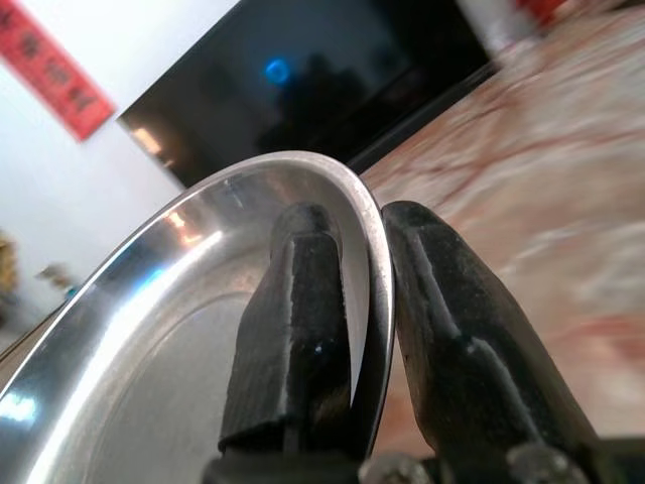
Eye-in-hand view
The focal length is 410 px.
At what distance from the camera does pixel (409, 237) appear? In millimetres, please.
79 mm
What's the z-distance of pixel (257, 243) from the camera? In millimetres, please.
191 mm
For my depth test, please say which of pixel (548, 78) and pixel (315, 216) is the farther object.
Pixel (548, 78)
